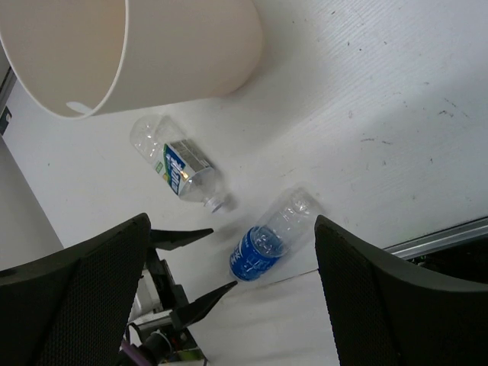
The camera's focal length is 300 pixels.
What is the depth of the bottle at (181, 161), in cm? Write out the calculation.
Actual span ~ 7.6 cm
Endpoints: (163, 178), (197, 148)
Span in pixels = sqrt((197 - 163)**2 + (178 - 148)**2) = 45 px
Distance = focal length * actual span / span in pixels = 300 * 7.6 / 45 = 50.7 cm
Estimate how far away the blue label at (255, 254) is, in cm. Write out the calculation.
Actual span ~ 6.0 cm
Endpoints: (241, 240), (269, 268)
Span in pixels = sqrt((269 - 241)**2 + (268 - 240)**2) = 40 px
Distance = focal length * actual span / span in pixels = 300 * 6.0 / 40 = 45.0 cm
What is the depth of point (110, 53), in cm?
37.6
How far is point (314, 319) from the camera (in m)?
0.497
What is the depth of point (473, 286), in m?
0.065
